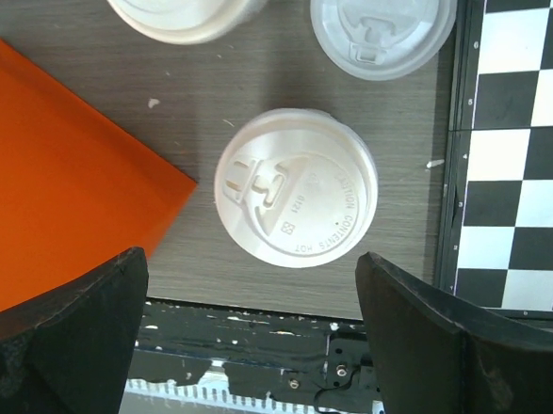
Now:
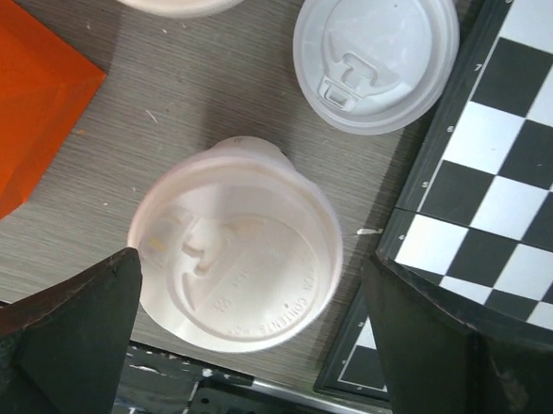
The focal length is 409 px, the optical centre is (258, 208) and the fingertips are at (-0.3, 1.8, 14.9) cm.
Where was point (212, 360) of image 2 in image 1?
[335, 314]
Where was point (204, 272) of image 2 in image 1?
[270, 204]
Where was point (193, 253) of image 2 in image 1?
[260, 191]
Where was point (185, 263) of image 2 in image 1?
[255, 199]
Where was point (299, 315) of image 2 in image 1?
[348, 230]
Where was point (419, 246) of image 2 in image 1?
[485, 158]
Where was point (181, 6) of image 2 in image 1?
[217, 28]
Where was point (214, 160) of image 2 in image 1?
[261, 119]
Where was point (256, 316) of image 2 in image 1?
[315, 235]
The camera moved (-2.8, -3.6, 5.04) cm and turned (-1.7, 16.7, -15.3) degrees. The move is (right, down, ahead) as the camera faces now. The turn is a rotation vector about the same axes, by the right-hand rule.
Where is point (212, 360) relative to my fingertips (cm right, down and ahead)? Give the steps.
Match in image 1: (335, 314)
Lens distortion: small
Without the rotation = (335, 314) rotated by (1.7, -16.7, 15.3) degrees = (187, 302)
Shift in y = 302 - 360 = -58 px
Pixels from centre = 302 - 208 = 94 px
Depth = (focal length * move down - pixels from centre * move ahead) / shift = (409 * (-3.6) - 94 * 5.04) / (-58) = (-1472.4 - 473.76) / (-58) = -1946.16 / (-58) = 33.6 cm
Right of the camera = (x - centre x) * depth / focal length = (212 - 258) * 33.6 / 409 = -3.8 cm
Down from the camera = (y - centre y) * depth / focal length = (360 - 208) * 33.6 / 409 = 12.5 cm
Offset = (right, down, depth) - fingertips = (-3.8, 12.5, 33.6) - (-0.3, 1.8, 14.9) = (-3.5, 10.7, 18.7) cm
Between the fingers? no
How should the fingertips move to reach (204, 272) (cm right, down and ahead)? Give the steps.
Match in image 1: (270, 204)
Lens distortion: small
Without the rotation = (270, 204) rotated by (1.7, -16.7, 15.3) degrees = (152, 179)
Shift in y = 179 - 272 = -93 px
Pixels from centre = 179 - 208 = -29 px
Depth = (focal length * move down - pixels from centre * move ahead) / shift = (409 * (-3.6) - (-29) * 5.04) / (-93) = (-1472.4 - (-146.16)) / (-93) = -1326.24 / (-93) = 14.3 cm
Right of the camera = (x - centre x) * depth / focal length = (204 - 258) * 14.3 / 409 = -1.9 cm
Down from the camera = (y - centre y) * depth / focal length = (272 - 208) * 14.3 / 409 = 2.2 cm
Offset = (right, down, depth) - fingertips = (-1.9, 2.2, 14.3) - (-0.3, 1.8, 14.9) = (-1.6, 0.4, -0.6) cm
Between the fingers? yes
